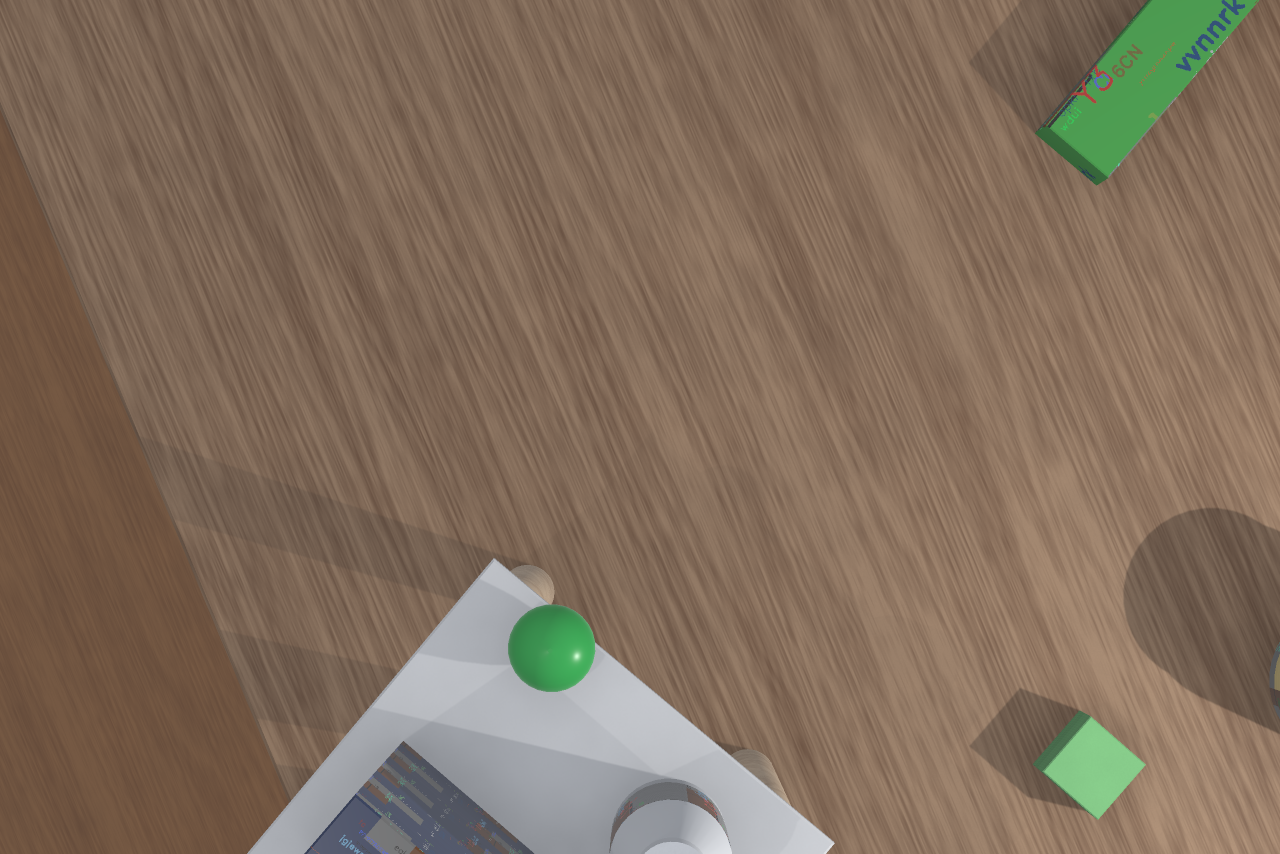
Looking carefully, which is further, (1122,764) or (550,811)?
(1122,764)

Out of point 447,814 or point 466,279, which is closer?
point 447,814

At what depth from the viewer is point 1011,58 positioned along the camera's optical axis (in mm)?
1523

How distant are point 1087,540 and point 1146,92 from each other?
0.242 meters

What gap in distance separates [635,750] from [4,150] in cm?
131.9

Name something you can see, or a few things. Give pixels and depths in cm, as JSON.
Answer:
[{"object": "block", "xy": [1089, 764], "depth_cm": 147.8}]

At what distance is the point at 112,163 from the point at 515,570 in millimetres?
322

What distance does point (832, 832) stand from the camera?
4.973 ft

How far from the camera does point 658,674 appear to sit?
1517 mm

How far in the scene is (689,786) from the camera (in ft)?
3.961

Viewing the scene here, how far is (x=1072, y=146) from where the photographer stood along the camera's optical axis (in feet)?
4.863

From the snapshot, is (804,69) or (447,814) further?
(804,69)

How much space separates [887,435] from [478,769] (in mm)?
387

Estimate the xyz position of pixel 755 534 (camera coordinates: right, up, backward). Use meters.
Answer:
(0.062, -0.058, -1.519)

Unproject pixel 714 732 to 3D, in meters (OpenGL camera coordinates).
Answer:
(0.040, -0.165, -1.517)

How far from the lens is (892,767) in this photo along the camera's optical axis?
1.516 metres

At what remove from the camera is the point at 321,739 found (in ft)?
4.976

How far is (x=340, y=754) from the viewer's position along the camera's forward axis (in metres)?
1.225
